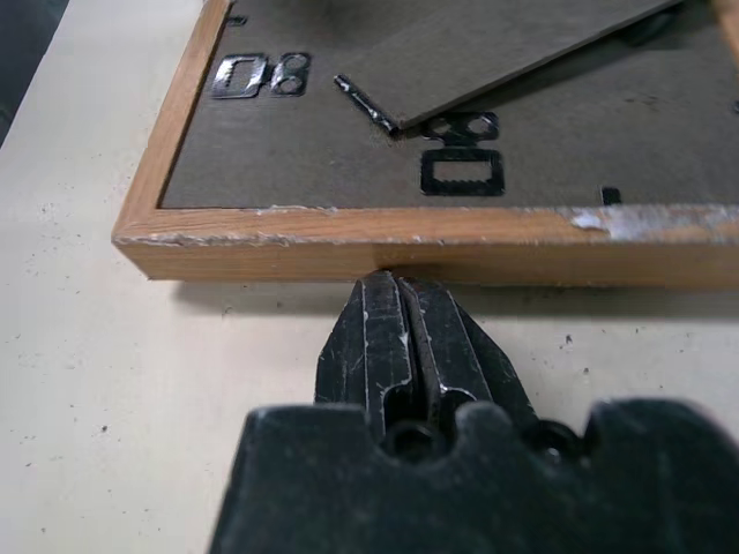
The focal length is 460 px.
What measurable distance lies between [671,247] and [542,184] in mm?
32

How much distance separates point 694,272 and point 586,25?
0.074 metres

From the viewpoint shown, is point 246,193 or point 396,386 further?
point 246,193

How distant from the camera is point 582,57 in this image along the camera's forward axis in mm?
130

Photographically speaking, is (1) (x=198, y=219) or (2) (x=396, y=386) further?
(1) (x=198, y=219)

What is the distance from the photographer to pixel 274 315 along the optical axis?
0.119m

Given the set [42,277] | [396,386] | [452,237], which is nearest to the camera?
[396,386]

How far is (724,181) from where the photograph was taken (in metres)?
0.106

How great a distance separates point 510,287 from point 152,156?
0.106m

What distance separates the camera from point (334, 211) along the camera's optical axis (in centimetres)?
11.2

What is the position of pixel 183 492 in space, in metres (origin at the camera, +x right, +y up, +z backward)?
(-0.041, -0.049, -0.103)

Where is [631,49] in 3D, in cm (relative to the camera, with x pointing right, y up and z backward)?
(7.7, 6.6, -13.0)

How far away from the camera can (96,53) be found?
0.665 feet

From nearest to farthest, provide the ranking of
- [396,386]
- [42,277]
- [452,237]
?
[396,386], [452,237], [42,277]

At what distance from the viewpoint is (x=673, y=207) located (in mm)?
104

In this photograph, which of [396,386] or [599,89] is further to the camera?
[599,89]

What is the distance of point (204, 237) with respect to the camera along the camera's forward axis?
0.381 ft

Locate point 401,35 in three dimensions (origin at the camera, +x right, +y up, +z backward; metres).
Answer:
(0.012, 0.075, -0.140)

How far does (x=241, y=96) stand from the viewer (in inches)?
5.54

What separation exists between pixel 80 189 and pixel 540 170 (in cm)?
14.9

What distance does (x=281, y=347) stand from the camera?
0.379 ft

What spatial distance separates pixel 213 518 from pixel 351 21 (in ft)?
0.488

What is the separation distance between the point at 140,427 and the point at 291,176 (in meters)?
0.074
